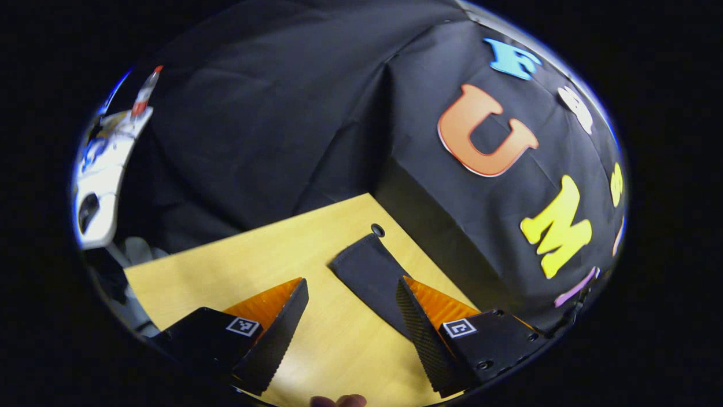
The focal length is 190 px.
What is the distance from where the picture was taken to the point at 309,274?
1.036 feet

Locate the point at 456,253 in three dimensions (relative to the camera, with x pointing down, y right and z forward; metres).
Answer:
(0.192, 0.328, 0.555)

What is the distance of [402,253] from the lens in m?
0.547

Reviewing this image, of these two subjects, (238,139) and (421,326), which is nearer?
(421,326)

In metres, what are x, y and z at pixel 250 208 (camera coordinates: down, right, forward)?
(0.017, -0.413, 0.602)

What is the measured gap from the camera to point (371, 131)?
0.592 m

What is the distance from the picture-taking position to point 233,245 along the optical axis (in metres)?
0.259

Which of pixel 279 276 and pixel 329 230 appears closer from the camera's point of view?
pixel 279 276

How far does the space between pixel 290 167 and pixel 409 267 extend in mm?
521

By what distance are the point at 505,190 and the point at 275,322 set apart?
59.5 centimetres

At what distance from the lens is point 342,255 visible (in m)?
0.380

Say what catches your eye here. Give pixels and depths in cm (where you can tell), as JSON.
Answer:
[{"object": "cuffs", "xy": [376, 273], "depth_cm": 40.3}, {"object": "white side desk", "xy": [102, 170]}]

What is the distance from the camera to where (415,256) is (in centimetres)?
57.4

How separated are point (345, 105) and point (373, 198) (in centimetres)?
38.5

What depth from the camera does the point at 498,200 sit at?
0.441 m

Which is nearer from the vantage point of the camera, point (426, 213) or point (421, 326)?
point (421, 326)

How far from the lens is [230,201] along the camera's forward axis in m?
0.542

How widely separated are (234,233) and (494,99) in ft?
3.589
